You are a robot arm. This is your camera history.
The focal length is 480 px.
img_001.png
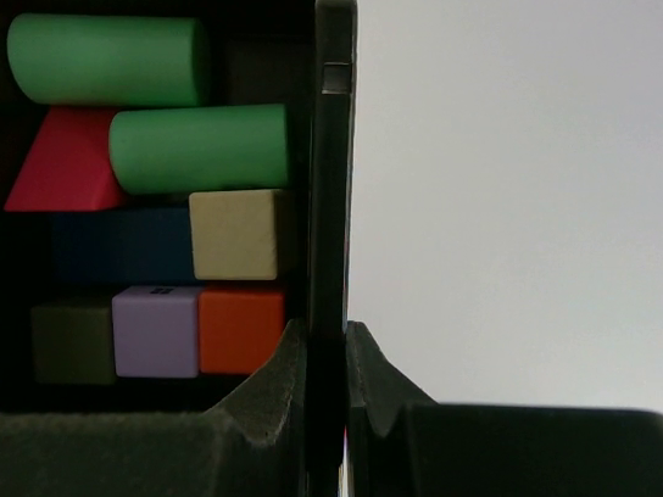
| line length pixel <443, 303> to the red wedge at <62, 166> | 382 mm |
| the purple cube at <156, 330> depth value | 169 mm |
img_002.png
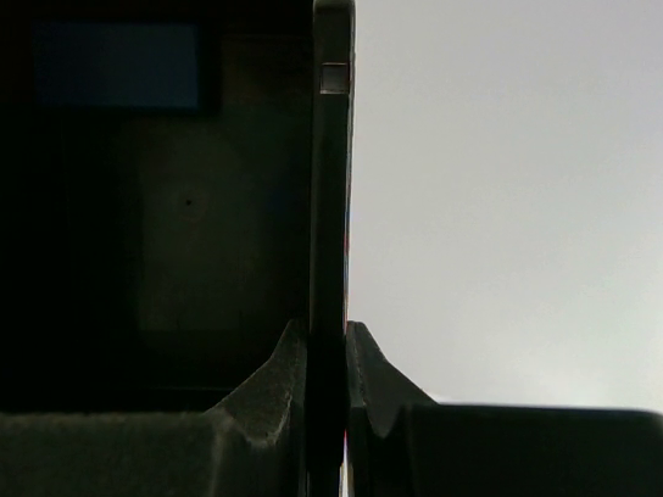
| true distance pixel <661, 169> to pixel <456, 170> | 183 mm |
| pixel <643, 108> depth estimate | 426 mm |
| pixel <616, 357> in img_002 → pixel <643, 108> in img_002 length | 239 mm |
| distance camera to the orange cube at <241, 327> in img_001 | 167 mm |
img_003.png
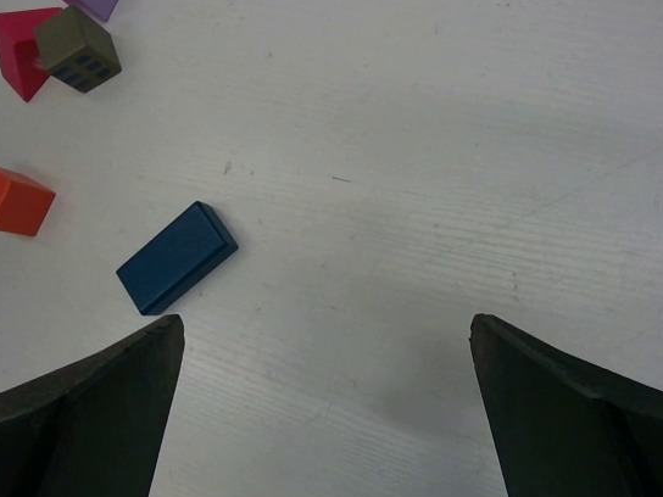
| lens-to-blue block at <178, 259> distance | 237 mm |
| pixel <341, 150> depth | 236 mm |
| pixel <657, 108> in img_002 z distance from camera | 425 mm |
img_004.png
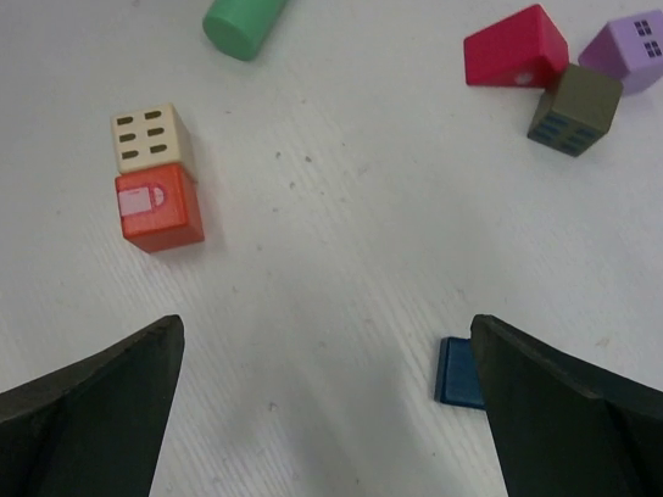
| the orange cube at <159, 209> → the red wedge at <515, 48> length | 189 mm |
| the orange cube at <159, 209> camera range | 209 mm |
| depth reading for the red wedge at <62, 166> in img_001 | 162 mm |
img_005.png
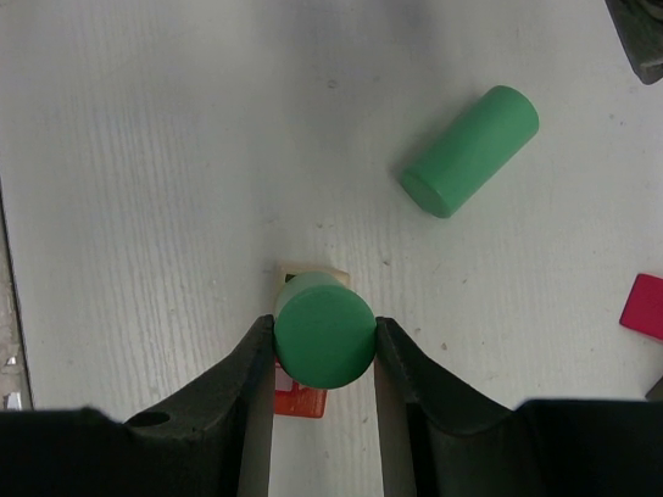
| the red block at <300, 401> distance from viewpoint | 190 mm |
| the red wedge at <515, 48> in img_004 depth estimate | 239 mm |
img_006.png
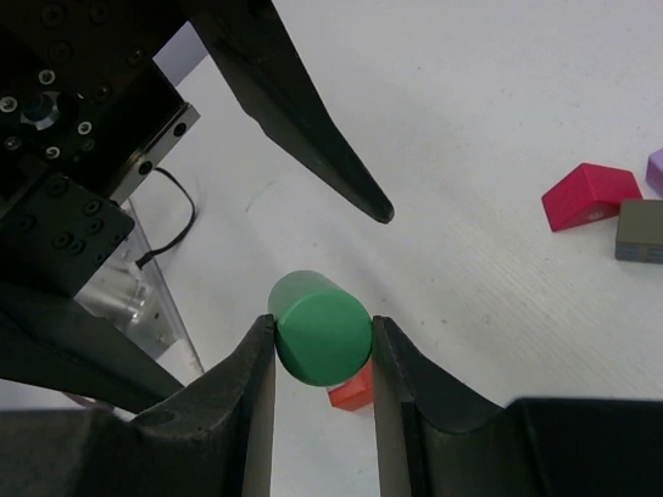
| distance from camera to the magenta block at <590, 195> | 294 mm |
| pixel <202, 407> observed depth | 79 mm |
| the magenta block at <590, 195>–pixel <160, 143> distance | 251 mm |
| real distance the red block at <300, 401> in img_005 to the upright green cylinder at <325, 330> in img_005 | 70 mm |
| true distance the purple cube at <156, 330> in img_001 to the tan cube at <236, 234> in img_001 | 45 mm |
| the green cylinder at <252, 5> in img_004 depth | 239 mm |
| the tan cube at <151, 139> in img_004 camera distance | 216 mm |
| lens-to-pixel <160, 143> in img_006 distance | 184 mm |
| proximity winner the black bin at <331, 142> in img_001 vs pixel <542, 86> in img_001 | the black bin at <331, 142> in img_001 |
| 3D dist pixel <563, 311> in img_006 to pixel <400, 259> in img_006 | 121 mm |
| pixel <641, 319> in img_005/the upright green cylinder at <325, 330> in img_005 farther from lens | pixel <641, 319> in img_005 |
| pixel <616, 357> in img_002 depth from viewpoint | 473 mm |
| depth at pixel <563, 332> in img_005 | 239 mm |
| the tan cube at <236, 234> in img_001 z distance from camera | 162 mm |
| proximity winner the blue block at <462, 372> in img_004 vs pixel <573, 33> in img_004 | the blue block at <462, 372> in img_004 |
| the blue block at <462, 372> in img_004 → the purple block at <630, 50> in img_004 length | 176 mm |
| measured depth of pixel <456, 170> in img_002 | 463 mm |
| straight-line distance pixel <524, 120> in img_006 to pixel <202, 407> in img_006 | 359 mm |
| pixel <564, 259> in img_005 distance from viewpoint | 238 mm |
